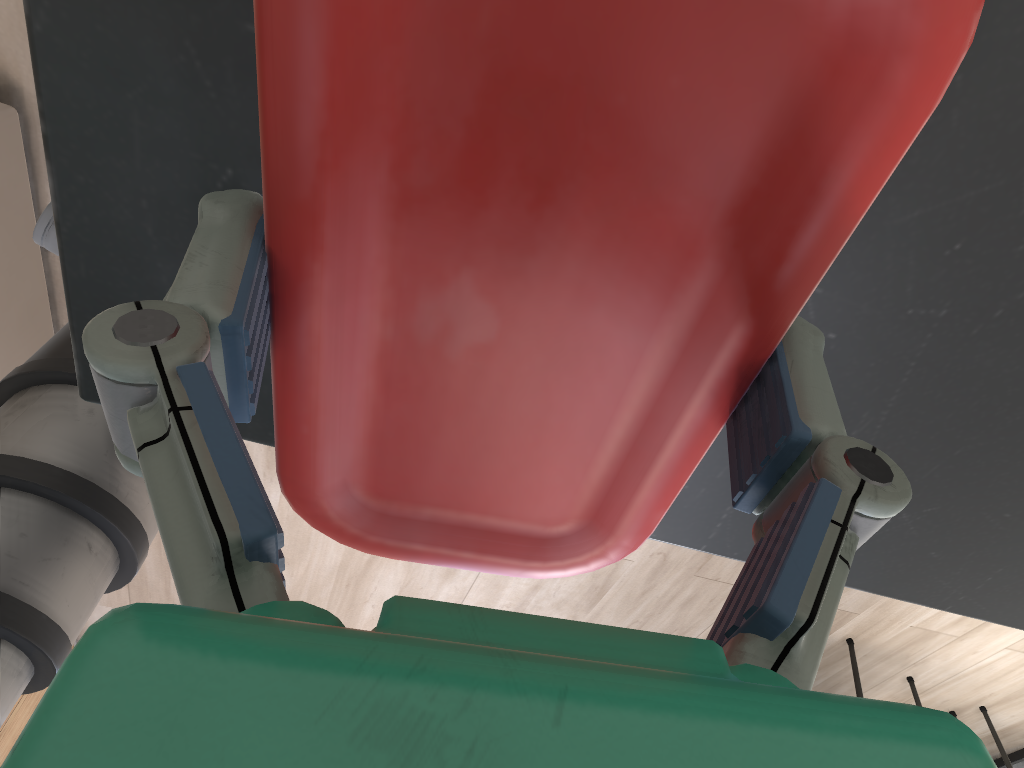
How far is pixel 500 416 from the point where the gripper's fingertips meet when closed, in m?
0.024

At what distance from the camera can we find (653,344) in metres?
0.119

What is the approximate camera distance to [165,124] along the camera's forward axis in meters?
0.153

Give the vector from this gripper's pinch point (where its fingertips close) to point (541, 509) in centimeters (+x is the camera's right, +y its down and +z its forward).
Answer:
(0.6, 4.8, 2.9)

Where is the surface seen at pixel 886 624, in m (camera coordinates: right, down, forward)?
(1.166, 0.749, 1.838)

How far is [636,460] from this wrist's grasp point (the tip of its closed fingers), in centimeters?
4.5

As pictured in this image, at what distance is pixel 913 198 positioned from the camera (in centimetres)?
16.2

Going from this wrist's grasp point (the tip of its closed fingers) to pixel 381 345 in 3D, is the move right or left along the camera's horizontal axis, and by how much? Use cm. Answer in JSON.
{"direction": "left", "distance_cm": 2.9}

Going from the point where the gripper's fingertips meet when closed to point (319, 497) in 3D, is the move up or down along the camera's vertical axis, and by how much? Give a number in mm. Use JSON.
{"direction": "down", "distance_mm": 44}

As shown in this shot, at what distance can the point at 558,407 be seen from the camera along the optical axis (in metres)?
0.131

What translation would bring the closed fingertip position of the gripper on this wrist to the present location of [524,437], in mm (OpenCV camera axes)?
(1, 28, 11)

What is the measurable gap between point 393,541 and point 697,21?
0.438 feet

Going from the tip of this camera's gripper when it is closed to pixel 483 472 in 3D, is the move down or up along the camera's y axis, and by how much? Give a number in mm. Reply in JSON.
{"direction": "down", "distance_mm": 37}

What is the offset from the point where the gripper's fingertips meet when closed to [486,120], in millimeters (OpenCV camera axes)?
(-6, -25, -35)

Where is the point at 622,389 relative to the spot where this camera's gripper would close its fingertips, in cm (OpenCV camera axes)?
(2.2, 1.7, 0.1)

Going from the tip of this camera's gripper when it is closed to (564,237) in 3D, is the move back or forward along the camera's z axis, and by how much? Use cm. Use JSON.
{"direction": "back", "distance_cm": 2.2}

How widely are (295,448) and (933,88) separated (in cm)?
13.3

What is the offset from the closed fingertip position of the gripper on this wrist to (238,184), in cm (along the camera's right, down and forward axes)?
(-7.7, -3.9, 3.6)

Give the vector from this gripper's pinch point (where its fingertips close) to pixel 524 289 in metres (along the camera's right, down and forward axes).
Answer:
(0.000, -0.002, -0.015)

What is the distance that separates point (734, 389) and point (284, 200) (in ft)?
0.300
